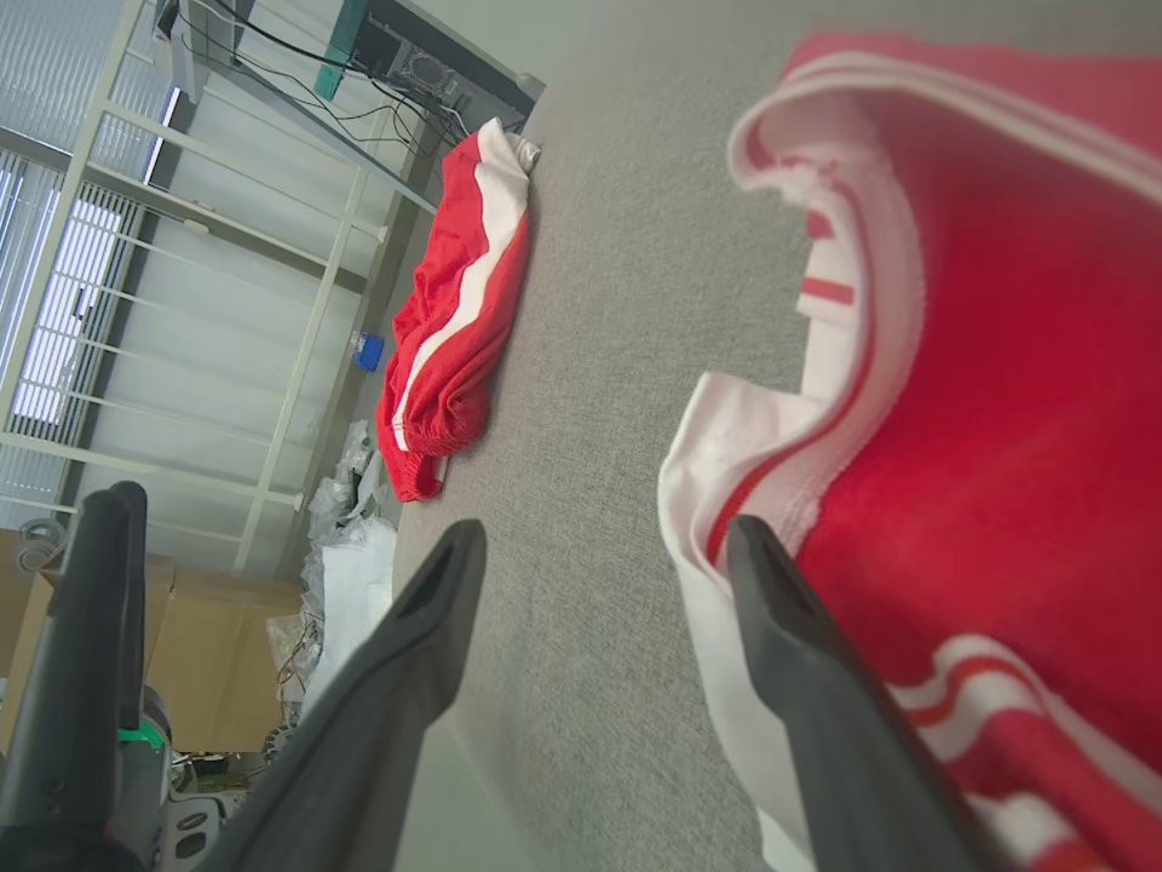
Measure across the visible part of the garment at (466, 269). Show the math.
Physical span ≈ 24.6 cm
Opposite edges: (405, 500), (503, 130)
Span in pixels = √((503 − 405)² + (500 − 130)²) = 383 px
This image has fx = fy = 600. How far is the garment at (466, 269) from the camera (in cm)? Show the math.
Distance = focal length × physical span ÷ span in pixels = 600 × 24.6 ÷ 383 = 38.5 cm
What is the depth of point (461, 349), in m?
0.318
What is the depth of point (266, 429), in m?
2.575
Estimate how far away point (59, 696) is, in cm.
13.5
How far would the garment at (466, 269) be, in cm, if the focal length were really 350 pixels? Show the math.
Distance = focal length × physical span ÷ span in pixels = 350 × 24.6 ÷ 383 = 22.5 cm
